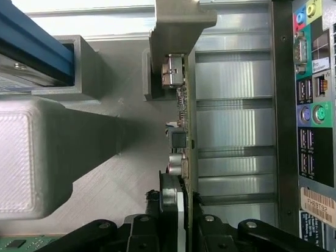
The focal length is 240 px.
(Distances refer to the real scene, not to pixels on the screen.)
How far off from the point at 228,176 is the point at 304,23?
0.127 m

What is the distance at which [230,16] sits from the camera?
0.654ft

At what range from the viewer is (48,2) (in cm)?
19.7

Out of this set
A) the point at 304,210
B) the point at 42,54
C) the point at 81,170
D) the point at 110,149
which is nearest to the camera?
the point at 81,170

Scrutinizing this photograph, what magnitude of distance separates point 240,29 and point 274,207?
0.150 meters

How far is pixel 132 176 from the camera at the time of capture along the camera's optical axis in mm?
193

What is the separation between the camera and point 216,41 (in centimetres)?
20.0

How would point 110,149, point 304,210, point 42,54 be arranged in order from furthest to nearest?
point 304,210, point 110,149, point 42,54

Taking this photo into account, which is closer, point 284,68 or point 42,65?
point 42,65

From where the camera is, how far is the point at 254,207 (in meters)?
0.201

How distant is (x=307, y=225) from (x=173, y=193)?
5.02 inches

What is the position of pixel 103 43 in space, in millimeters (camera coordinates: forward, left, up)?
(192, 52, 66)

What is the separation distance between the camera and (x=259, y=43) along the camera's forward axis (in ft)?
0.656

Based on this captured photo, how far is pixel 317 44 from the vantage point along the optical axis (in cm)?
15.6

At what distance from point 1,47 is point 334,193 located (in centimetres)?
18.9

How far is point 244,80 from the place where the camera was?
0.656 feet

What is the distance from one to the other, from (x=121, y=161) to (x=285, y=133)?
129 mm

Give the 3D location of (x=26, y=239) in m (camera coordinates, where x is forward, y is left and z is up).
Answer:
(0.185, 0.112, -0.090)

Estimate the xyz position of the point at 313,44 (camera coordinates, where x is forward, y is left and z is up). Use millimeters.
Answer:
(160, -97, 54)

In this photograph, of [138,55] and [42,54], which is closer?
[42,54]

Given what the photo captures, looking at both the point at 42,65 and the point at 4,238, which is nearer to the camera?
the point at 42,65

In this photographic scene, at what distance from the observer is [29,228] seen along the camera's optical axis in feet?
0.624

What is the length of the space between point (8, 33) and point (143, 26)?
0.124 meters
